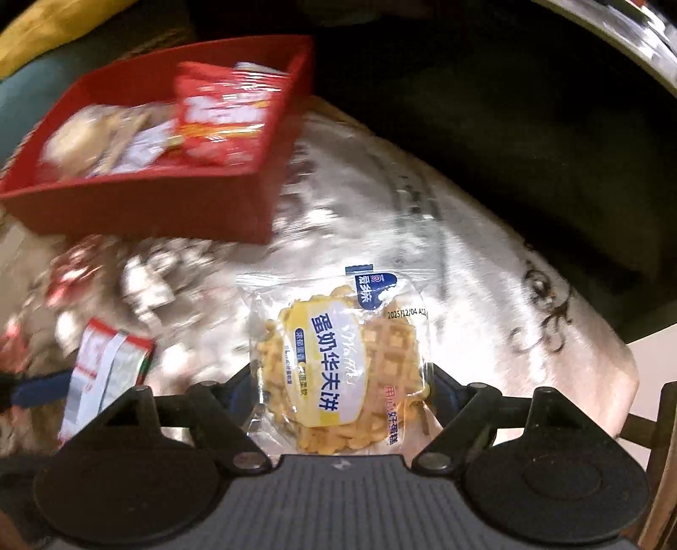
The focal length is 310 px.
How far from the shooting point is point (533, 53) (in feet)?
0.354

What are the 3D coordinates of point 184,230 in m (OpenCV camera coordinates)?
(-0.101, -0.039, 0.181)

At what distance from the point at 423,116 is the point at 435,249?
0.107 meters

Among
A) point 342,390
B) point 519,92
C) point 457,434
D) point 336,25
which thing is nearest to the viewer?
point 457,434

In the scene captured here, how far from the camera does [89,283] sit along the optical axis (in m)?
0.177

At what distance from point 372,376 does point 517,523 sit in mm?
83

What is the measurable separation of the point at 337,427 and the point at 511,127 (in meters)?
0.198

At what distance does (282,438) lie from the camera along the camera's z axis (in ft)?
0.377

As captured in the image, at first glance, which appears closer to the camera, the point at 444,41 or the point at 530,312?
the point at 444,41

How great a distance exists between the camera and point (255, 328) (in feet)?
0.426

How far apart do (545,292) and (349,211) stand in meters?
0.153

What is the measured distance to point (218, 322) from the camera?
17.3 cm

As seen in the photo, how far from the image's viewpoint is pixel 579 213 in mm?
166

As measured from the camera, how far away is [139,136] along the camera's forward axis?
188 mm

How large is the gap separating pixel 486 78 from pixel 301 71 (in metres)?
0.132

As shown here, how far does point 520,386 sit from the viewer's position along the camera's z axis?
161 mm

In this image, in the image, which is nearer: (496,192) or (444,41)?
(444,41)

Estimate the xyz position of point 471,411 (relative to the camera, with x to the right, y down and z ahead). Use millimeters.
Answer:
(35, 32, 76)

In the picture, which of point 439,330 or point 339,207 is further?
point 339,207

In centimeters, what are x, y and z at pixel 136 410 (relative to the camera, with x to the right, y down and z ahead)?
(-5.9, 3.4, 7.1)

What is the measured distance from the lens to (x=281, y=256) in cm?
19.3

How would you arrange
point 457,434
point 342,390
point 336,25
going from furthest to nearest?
point 336,25 > point 342,390 > point 457,434

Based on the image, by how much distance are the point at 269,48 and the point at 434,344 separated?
10.94 inches
